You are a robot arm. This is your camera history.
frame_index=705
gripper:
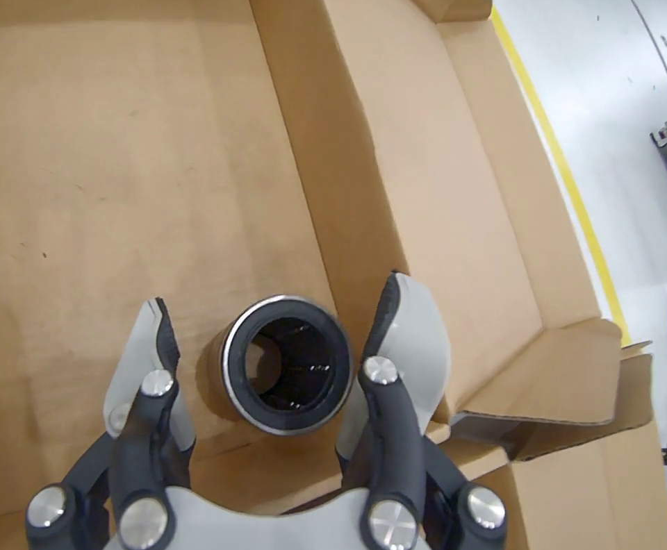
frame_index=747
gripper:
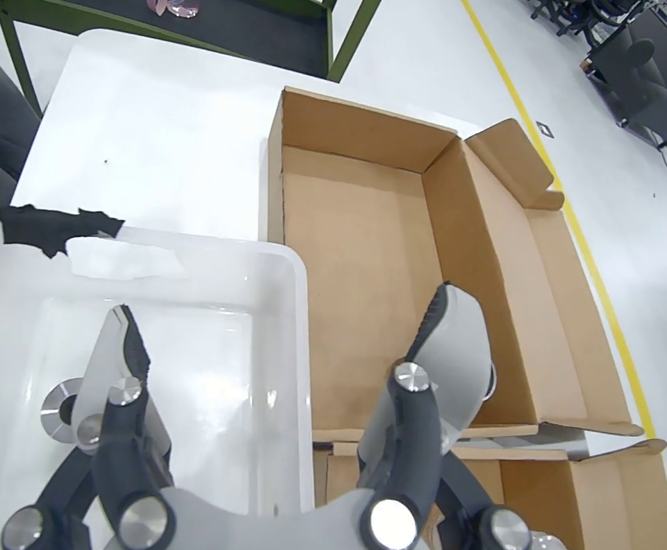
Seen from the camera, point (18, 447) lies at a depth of 183 millimetres.
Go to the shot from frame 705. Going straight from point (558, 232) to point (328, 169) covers 241 millimetres.
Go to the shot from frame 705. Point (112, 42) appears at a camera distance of 184 millimetres.
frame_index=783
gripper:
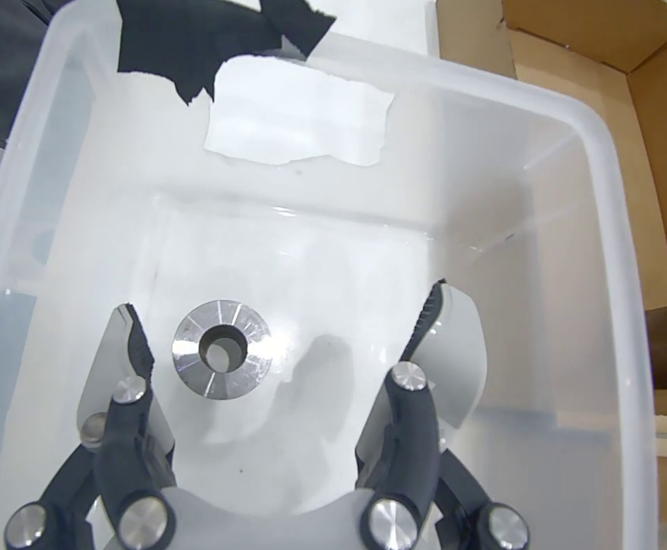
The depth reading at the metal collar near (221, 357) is 125 millimetres.
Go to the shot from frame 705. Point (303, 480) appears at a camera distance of 121 millimetres.
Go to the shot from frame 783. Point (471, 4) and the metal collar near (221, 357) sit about 273 millimetres from each other.
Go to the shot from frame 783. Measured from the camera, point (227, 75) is 118 millimetres away.
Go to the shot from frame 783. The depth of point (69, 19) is 88 millimetres.
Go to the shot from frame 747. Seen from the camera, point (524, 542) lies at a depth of 71 millimetres.
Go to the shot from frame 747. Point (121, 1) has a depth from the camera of 639 millimetres.
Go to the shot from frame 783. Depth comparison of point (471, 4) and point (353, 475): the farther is point (471, 4).
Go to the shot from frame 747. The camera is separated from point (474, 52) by 2295 millimetres.
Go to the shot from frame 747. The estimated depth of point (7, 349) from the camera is 202 millimetres.
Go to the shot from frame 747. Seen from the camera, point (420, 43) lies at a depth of 2059 millimetres.
